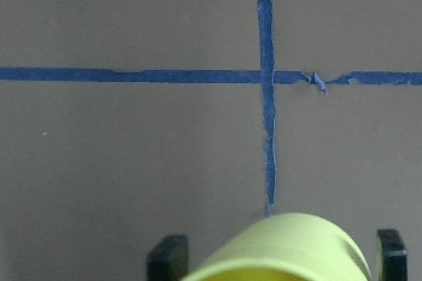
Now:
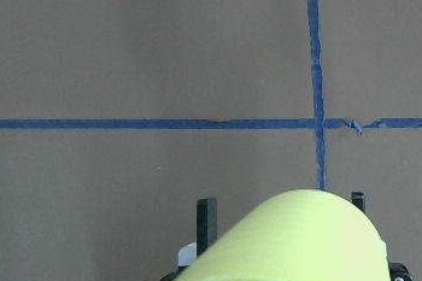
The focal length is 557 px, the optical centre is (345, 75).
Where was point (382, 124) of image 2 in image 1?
[353, 80]
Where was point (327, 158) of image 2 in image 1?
[278, 123]
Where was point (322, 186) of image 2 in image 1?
[271, 158]
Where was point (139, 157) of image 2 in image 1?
[19, 119]
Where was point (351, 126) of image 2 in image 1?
[311, 81]
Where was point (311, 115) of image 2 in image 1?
[257, 66]
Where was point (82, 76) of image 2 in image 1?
out of view
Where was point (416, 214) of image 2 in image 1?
[393, 193]
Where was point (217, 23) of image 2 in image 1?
out of view
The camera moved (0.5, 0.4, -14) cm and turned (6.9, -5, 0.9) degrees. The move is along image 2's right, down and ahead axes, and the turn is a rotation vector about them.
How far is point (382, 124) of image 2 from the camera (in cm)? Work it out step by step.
Same point in image 1: (353, 80)
Lens distortion: small
Corrected for the turn = (353, 80) rotated by (-6.9, 5, -0.9) degrees = (403, 147)
Shift in y = 147 - 124 = 23 px
Pixels from centre = 147 - 75 = 72 px
Depth = (focal length · move down - pixels from centre · move ahead) / shift = (557 · 0.4 - 72 · (-14)) / 23 = (222.8 - (-1008)) / 23 = 1230.8 / 23 = 53.5 cm
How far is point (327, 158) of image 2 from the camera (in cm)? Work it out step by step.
Same point in image 1: (278, 123)
Lens distortion: small
Corrected for the turn = (278, 123) rotated by (-6.9, 5, -0.9) degrees = (328, 192)
Shift in y = 192 - 158 = 34 px
Pixels from centre = 192 - 75 = 117 px
Depth = (focal length · move down - pixels from centre · move ahead) / shift = (557 · 0.4 - 117 · (-14)) / 34 = (222.8 - (-1638)) / 34 = 1860.8 / 34 = 54.7 cm
